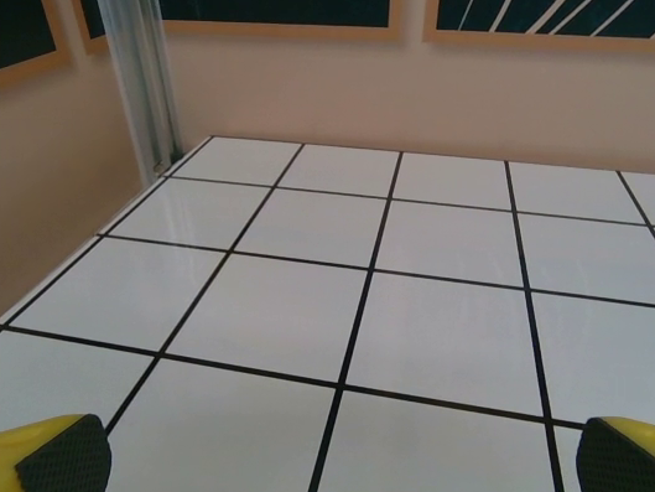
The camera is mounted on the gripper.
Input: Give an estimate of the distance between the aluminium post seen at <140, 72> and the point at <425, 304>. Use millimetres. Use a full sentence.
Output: The real-world distance between the aluminium post seen at <140, 72> and the point at <425, 304> is approximately 349 millimeters.
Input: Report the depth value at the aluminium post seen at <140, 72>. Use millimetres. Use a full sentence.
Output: Along the camera's viewing axis, the aluminium post seen at <140, 72> is 464 millimeters out.
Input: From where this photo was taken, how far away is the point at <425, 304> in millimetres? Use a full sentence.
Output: The camera sees the point at <425, 304> at a depth of 297 millimeters.
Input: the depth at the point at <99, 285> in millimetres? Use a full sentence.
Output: The distance from the camera to the point at <99, 285> is 318 millimeters.
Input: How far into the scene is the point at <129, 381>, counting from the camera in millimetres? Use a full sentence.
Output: The camera's distance to the point at <129, 381> comes out to 250 millimeters.
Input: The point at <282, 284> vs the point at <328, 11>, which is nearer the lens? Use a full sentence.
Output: Out of the point at <282, 284> and the point at <328, 11>, closest to the camera is the point at <282, 284>.
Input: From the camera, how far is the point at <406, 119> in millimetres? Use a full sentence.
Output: The point at <406, 119> has a depth from the camera of 476 millimeters.
